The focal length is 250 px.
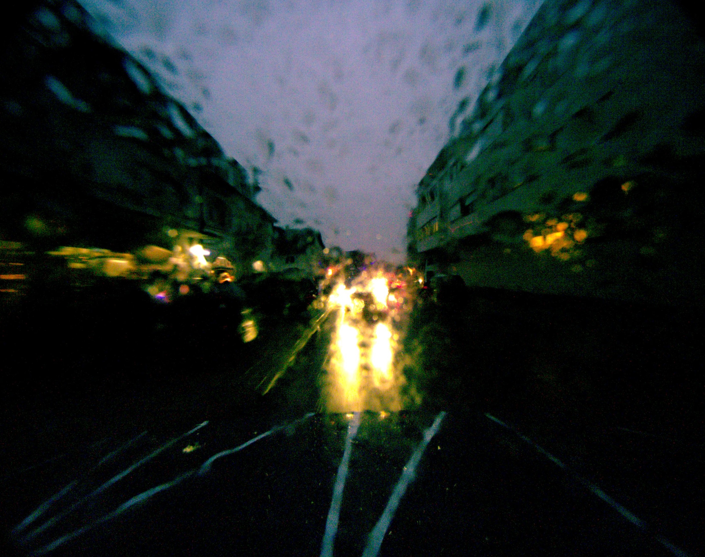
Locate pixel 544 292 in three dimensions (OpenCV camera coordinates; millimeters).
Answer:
(7870, 582, 10286)

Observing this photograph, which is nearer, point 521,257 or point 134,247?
point 134,247

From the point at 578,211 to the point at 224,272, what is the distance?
19.1 m

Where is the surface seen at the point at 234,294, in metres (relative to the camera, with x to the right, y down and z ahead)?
(-2.47, 0.34, 5.37)

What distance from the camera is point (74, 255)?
8924 mm

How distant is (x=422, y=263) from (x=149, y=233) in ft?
97.3

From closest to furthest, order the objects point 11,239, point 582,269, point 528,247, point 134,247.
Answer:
point 11,239, point 582,269, point 134,247, point 528,247

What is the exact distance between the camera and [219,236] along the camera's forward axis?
600 inches

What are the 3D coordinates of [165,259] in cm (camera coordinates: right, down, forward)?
(-792, -79, 1094)

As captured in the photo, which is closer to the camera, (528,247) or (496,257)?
(528,247)

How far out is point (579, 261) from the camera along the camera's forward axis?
339 inches

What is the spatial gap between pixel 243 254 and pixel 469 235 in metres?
14.9

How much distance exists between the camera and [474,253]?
1664 centimetres

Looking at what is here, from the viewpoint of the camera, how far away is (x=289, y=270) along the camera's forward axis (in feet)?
131

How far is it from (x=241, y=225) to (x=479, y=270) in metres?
16.3

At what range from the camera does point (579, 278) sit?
8600 mm

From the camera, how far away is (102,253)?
819 cm

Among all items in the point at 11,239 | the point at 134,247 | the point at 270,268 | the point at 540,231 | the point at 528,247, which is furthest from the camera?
the point at 270,268

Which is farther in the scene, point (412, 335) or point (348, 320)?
point (348, 320)

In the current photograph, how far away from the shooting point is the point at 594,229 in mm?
8145

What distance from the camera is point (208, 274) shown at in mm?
14079

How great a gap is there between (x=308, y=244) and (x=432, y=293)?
95.9 ft

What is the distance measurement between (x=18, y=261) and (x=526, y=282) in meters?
17.6
